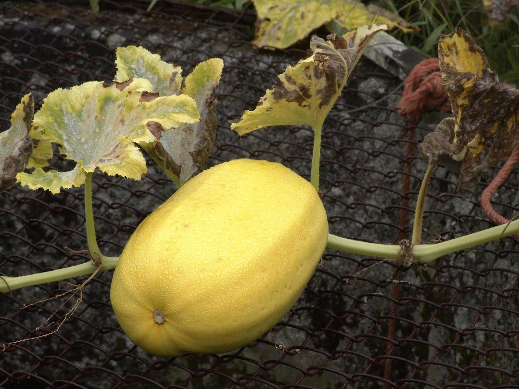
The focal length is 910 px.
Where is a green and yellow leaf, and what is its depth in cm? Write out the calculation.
Position in the image: (105, 128)
Edge pixels: (20, 178), (191, 98)
Size in the image = √((191 − 20)² + (178 − 98)²) = 189 px
Real size ≈ 15.0 cm
Depth = focal length × real size ÷ size in the image = 910 × 15.0 ÷ 189 = 72.2 cm
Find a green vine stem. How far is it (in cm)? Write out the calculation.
Position in the image: (91, 219)
Edge pixels: (86, 172), (94, 258)
Size in the image = √((94 − 86)² + (258 − 172)²) = 86 px
Real size ≈ 6.9 cm
Depth = focal length × real size ÷ size in the image = 910 × 6.9 ÷ 86 = 73.0 cm
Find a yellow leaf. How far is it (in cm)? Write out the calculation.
Position in the image: (310, 83)
Edge pixels: (240, 135), (383, 24)
Size in the image = √((383 − 240)² + (135 − 24)²) = 181 px
Real size ≈ 15.2 cm
Depth = focal length × real size ÷ size in the image = 910 × 15.2 ÷ 181 = 76.4 cm
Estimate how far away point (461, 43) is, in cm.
76.0
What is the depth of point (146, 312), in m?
0.692
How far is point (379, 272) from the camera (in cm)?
109.9
